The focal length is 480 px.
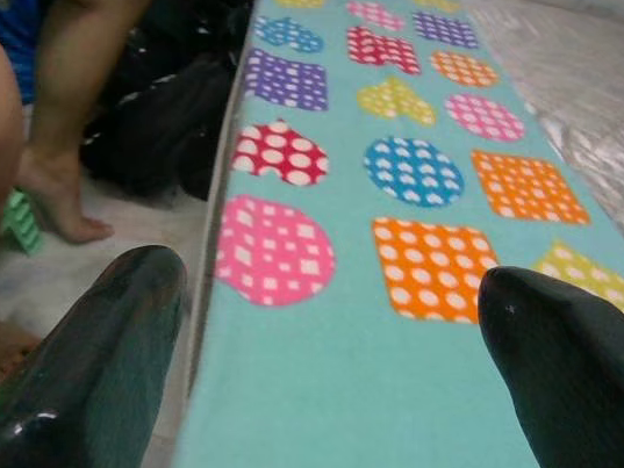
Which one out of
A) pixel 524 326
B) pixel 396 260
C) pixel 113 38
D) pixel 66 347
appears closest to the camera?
pixel 66 347

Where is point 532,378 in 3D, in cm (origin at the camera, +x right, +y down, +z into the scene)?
(3.8, 2.5, 8.1)

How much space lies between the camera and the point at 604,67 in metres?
1.053

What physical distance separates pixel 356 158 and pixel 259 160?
125mm

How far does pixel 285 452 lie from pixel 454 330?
19.2 centimetres

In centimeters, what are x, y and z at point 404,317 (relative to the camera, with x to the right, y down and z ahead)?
(8.3, 7.5, 42.1)

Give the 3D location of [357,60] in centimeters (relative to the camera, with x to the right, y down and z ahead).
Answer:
(7.5, -28.7, 79.8)

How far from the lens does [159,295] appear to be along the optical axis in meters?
0.084

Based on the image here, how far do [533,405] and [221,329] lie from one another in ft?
1.020

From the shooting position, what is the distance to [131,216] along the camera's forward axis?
1.010 meters

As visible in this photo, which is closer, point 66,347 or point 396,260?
point 66,347

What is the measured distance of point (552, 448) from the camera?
7.6 cm

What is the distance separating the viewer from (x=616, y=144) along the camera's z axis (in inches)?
30.93

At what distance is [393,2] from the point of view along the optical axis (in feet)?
3.402

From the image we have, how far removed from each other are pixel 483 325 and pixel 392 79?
0.732 metres

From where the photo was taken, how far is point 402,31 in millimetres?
933

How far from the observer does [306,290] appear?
42.0 centimetres

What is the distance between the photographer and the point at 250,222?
0.469m

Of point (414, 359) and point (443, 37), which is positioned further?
point (443, 37)

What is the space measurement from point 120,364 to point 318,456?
0.283 meters

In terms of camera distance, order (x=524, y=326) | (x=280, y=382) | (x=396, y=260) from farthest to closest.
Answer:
(x=396, y=260) > (x=280, y=382) > (x=524, y=326)

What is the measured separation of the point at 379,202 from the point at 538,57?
2.318ft

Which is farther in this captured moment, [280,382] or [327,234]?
[327,234]
